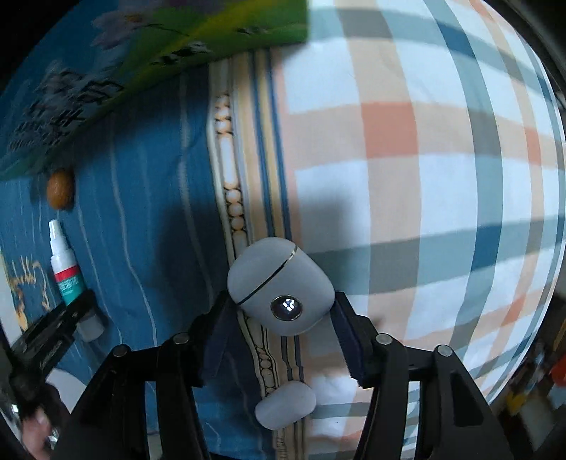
Can you tell how far point <415, 168> is from the camera? [meters] 0.094 meters.
I want to know how far the plaid sheet at <406, 148> is from the white earbud case at <281, 286>. [meters] 0.095 meters.
I'd like the distance from the camera to the white earbud case at <281, 286>. [meters] 0.101 meters.
